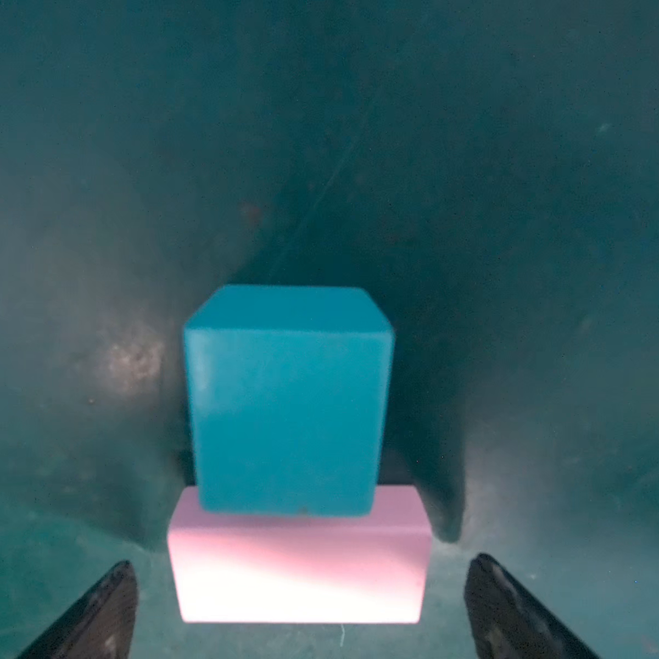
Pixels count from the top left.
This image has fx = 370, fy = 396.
1. If this photo were turned upside down, which would then appear higher in it: the teal cube @ (286, 348) or the pink wooden brick @ (257, 568)?
the pink wooden brick
2. Flicking between left and right images of a stereo camera here, which would appear to jump more: the pink wooden brick @ (257, 568) or the teal cube @ (286, 348)?
the teal cube
